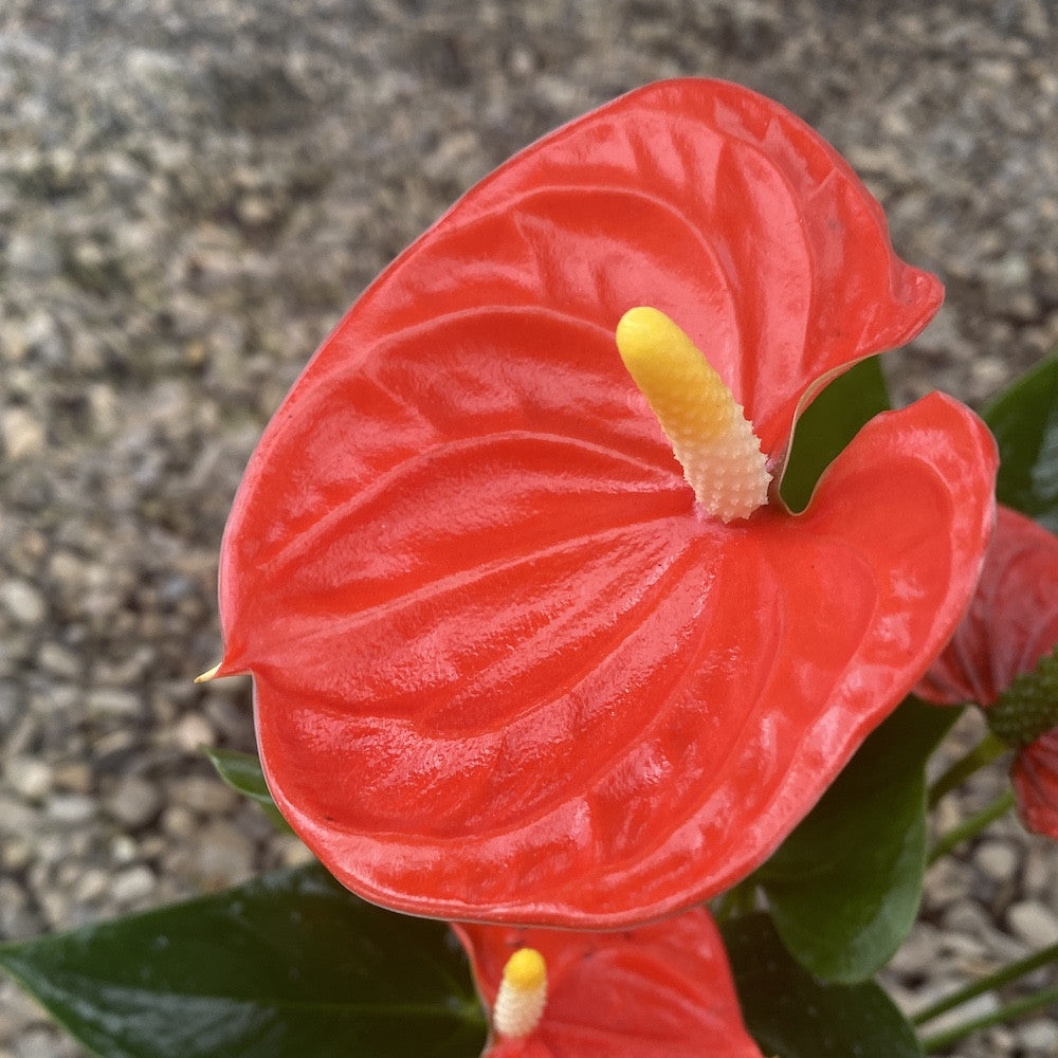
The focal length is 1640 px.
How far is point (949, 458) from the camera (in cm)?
19.3
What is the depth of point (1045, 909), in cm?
38.3
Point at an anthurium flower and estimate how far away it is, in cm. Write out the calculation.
Position in the image: (576, 530)
Endpoints: (398, 905), (810, 130)
Size in pixels = √((810 - 398)² + (905 - 130)²) = 878 px
Real size ≈ 11.2 cm
Distance from the camera = focal length · real size / size in pixels = 1640 · 11.2 / 878 = 20.9 cm
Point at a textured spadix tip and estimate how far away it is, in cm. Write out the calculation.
Position in the image: (696, 414)
Endpoints: (633, 310), (751, 513)
Size in pixels = √((751 - 633)² + (513 - 310)²) = 235 px
Real size ≈ 3.0 cm
Distance from the camera = focal length · real size / size in pixels = 1640 · 3.0 / 235 = 20.9 cm
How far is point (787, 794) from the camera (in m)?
0.18
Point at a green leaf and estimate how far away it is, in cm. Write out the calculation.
Position in the image: (860, 853)
Endpoints: (812, 971), (919, 703)
Size in pixels = √((919 - 812)² + (971 - 703)²) = 289 px
Real size ≈ 4.5 cm
Distance from the camera = focal length · real size / size in pixels = 1640 · 4.5 / 289 = 25.5 cm
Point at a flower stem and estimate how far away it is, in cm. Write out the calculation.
Position in the image: (971, 826)
Endpoints: (926, 861), (1013, 796)
Size in pixels = √((1013 - 926)² + (861 - 796)²) = 109 px
Real size ≈ 1.9 cm
Distance from the camera = focal length · real size / size in pixels = 1640 · 1.9 / 109 = 28.6 cm
